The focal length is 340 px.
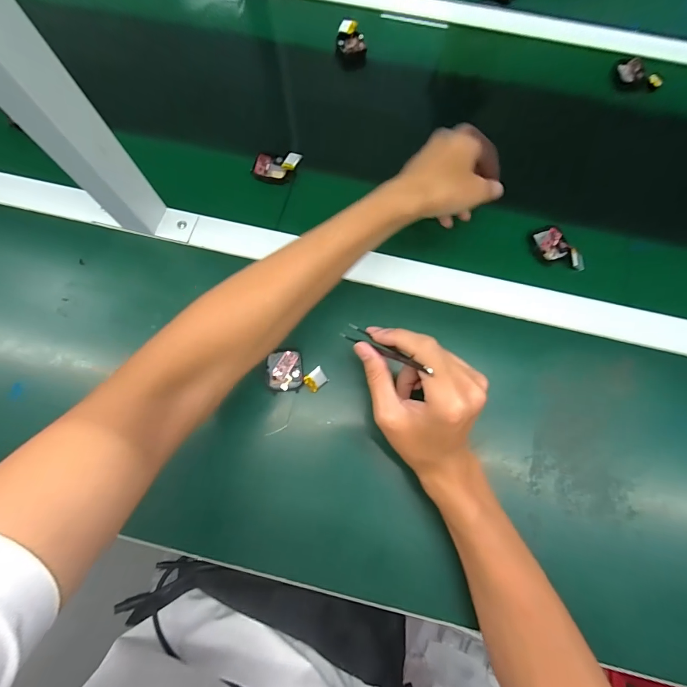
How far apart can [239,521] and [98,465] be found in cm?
20.0

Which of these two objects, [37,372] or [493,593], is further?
[37,372]

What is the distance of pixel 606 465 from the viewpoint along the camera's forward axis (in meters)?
0.34

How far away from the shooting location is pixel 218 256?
1.366 ft

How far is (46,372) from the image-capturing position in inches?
13.63

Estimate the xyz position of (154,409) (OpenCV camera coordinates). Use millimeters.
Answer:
(-111, 39, 202)

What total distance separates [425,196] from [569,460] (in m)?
0.28

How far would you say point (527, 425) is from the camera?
0.34 m

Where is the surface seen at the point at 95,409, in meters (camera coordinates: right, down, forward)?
(-0.138, 0.036, 0.190)

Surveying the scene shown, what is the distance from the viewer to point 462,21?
54.2 centimetres

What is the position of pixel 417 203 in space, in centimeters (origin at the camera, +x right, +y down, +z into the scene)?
(6.1, -11.6, 28.4)

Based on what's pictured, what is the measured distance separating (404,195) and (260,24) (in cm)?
51.9

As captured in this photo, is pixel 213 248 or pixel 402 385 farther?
pixel 213 248

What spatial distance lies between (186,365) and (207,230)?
24.0 cm

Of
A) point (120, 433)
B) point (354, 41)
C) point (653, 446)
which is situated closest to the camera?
point (120, 433)

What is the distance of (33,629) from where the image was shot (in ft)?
0.47

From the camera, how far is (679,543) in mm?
321

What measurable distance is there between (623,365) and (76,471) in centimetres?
45.8

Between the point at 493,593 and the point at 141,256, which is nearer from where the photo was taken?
the point at 493,593

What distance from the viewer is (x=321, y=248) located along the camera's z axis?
0.26m

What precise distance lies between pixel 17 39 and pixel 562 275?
1.669 feet

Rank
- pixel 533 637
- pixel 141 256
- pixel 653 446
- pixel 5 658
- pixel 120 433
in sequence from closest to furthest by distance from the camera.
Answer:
pixel 5 658 < pixel 120 433 < pixel 533 637 < pixel 653 446 < pixel 141 256

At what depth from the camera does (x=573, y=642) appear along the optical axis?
256mm
